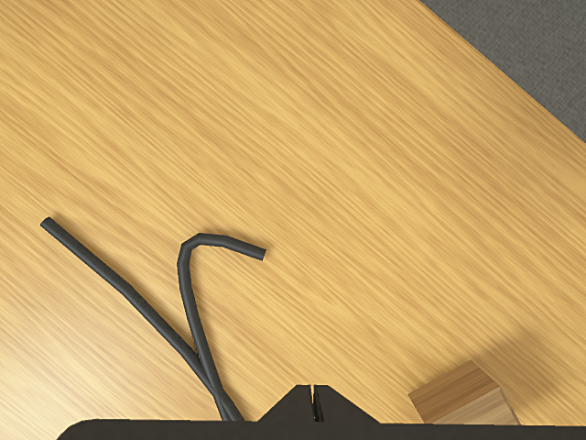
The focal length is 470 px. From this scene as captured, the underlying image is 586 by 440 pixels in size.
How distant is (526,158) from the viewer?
215 mm

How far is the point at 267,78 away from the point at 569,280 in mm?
167

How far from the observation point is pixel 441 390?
8.16 inches

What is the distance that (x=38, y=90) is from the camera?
0.699 ft

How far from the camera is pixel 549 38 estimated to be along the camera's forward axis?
2.752ft

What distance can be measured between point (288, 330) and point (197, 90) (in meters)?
0.117

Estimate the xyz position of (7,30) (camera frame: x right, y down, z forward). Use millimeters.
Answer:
(-128, -85, 212)

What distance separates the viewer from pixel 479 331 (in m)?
0.219

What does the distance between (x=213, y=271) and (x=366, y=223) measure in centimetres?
7.4

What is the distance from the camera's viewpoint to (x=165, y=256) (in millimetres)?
217

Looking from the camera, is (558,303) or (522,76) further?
(522,76)

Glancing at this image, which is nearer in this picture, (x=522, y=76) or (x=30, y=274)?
(x=30, y=274)

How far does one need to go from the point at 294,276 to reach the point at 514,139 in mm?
118

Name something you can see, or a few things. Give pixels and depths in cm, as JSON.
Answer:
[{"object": "block", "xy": [463, 399], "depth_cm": 19.2}]

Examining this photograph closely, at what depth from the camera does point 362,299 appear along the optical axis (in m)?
0.218

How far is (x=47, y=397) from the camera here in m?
0.220

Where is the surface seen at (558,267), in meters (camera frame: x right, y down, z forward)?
(0.122, 0.022, 0.218)
